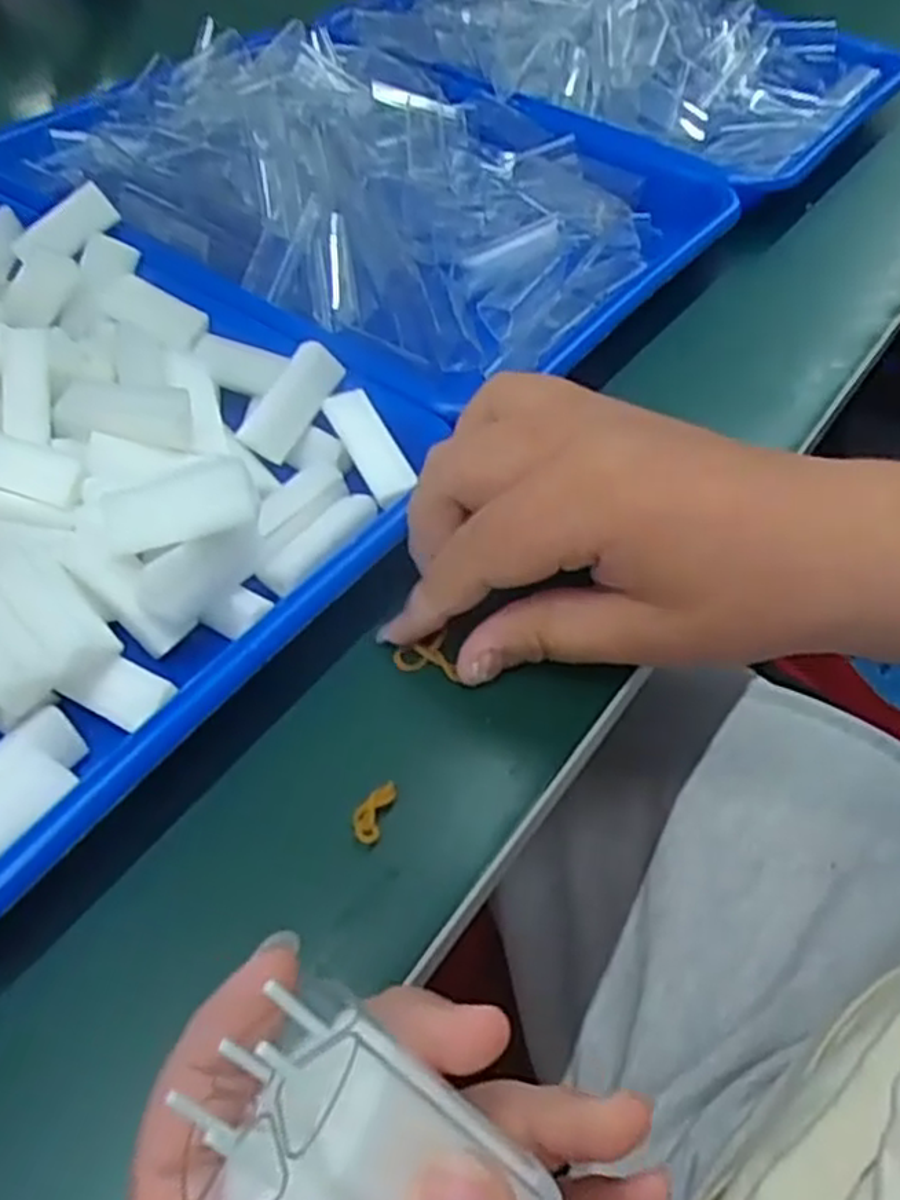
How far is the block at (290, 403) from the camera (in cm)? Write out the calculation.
Edges: (326, 349), (253, 452)
True span ≈ 4.8 cm
Apparent span = √((326 - 253)² + (452 - 349)²) = 126 px
Focal length ≈ 900 px
Depth = focal length × true span / apparent span = 900 × 4.8 / 126 = 34.3 cm
